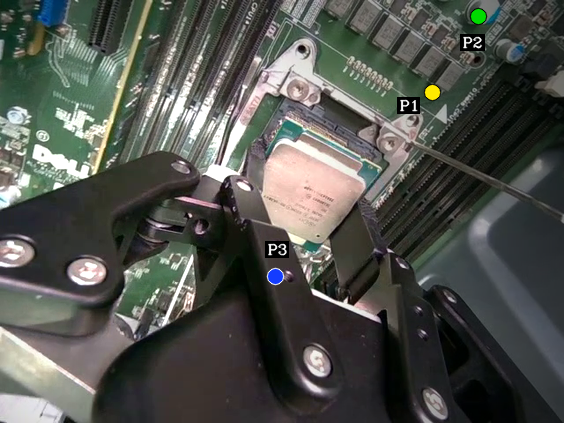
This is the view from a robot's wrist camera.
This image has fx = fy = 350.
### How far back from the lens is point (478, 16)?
approx. 12.2 cm

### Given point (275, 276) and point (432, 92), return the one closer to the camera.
point (275, 276)

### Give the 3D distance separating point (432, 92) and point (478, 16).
approx. 3.0 cm

